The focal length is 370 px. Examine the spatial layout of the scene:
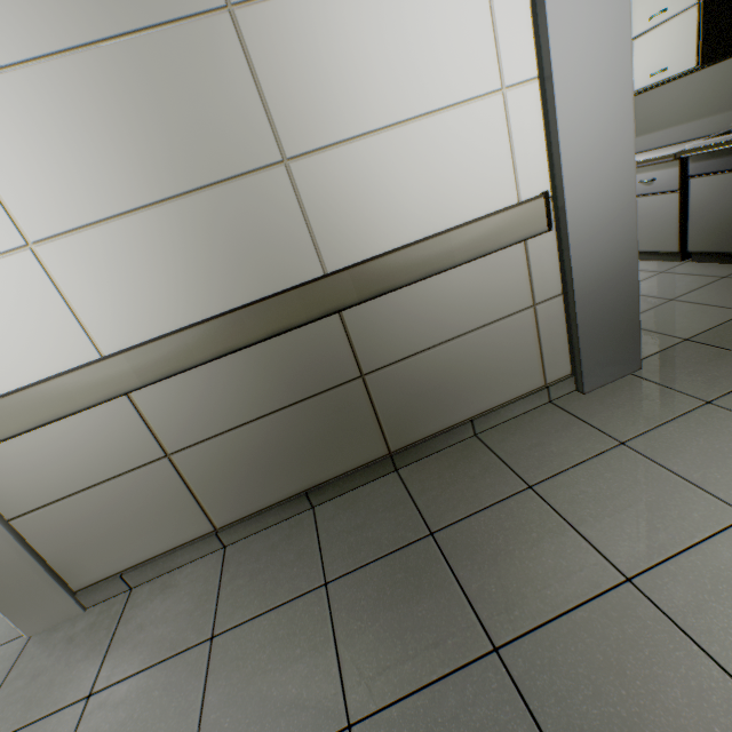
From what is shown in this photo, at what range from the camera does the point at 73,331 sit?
1.48m

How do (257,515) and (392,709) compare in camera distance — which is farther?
(257,515)

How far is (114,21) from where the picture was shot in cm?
123

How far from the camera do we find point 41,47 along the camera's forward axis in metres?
1.20

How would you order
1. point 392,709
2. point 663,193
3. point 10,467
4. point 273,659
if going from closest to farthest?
point 392,709
point 273,659
point 10,467
point 663,193

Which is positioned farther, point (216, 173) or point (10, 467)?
point (10, 467)

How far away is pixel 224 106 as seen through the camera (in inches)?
54.0

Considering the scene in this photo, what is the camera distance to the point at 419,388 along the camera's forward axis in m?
1.95

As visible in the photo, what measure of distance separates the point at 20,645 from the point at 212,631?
111 cm

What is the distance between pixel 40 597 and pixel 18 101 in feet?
6.96

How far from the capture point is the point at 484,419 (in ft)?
6.88

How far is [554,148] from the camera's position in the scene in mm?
1669

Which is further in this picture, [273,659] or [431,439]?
[431,439]

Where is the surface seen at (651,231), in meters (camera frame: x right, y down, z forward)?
(2.73, -1.29, 3.51)

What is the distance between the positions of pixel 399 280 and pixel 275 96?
0.86 meters

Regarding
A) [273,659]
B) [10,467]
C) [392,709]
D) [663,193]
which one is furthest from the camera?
[663,193]

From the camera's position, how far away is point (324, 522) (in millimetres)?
1885

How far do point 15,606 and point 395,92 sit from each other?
115 inches

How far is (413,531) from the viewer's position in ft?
5.45

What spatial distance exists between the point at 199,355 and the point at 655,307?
320cm

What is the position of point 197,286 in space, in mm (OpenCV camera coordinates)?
(-710, -334, 1540)

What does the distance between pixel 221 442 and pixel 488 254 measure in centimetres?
158

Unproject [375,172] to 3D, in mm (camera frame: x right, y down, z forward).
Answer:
(42, -831, 1568)
